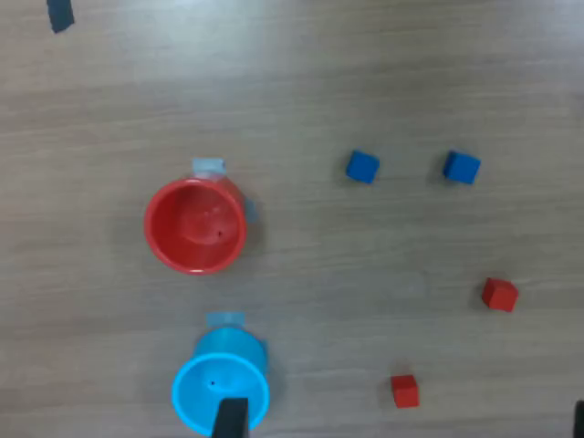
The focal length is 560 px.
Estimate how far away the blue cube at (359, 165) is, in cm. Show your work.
Actual size ~ 2.8 cm
Opposite edges: (349, 162), (376, 172)
Size in the image = sqrt((376 - 349)**2 + (172 - 162)**2) = 29 px
Depth = focal length * actual size / size in the image = 560 * 2.8 / 29 = 54.1 cm
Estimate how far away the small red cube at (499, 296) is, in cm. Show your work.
Actual size ~ 3.2 cm
Opposite edges: (497, 309), (503, 280)
Size in the image = sqrt((503 - 497)**2 + (309 - 280)**2) = 30 px
Depth = focal length * actual size / size in the image = 560 * 3.2 / 30 = 59.7 cm
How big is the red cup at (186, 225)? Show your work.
Actual size ~ 9.4 cm
Opposite edges: (144, 225), (245, 225)
Size in the image = 245 - 144 = 101 px
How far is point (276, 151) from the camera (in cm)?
57.3
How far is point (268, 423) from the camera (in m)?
0.668
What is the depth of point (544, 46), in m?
0.540
